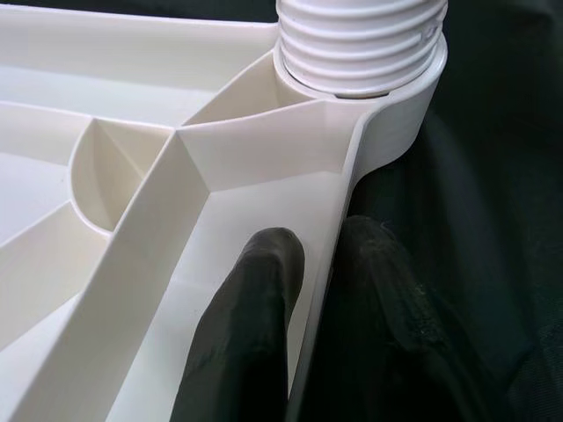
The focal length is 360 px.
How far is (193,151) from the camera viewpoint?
138mm

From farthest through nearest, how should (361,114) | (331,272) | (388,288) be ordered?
(361,114)
(331,272)
(388,288)

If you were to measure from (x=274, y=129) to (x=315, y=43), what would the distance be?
33 millimetres

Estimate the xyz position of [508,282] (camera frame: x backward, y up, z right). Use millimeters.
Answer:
(-111, -23, 70)

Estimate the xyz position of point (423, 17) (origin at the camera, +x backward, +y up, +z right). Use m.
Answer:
(-0.097, 0.053, 0.038)

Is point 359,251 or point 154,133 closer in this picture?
point 359,251

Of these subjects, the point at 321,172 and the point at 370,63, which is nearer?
the point at 370,63

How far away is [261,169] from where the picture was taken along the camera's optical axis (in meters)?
0.146

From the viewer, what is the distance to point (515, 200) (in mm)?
126

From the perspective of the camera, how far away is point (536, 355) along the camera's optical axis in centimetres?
9.8

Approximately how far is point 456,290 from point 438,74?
8.4 cm

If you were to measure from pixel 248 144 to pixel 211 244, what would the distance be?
4.2cm

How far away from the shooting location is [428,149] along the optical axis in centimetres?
14.0

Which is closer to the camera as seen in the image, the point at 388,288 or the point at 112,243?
the point at 388,288

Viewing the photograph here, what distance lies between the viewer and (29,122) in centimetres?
16.9

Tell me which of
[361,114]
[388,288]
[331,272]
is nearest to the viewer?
[388,288]

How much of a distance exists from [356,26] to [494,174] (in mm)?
79

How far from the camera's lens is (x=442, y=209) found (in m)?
0.129

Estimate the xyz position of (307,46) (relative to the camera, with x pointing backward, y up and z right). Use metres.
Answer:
(-0.109, 0.050, 0.007)

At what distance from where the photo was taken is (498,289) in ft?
0.362

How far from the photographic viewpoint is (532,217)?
0.122 metres

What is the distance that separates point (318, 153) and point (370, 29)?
0.052 meters

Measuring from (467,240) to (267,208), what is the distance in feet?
0.242
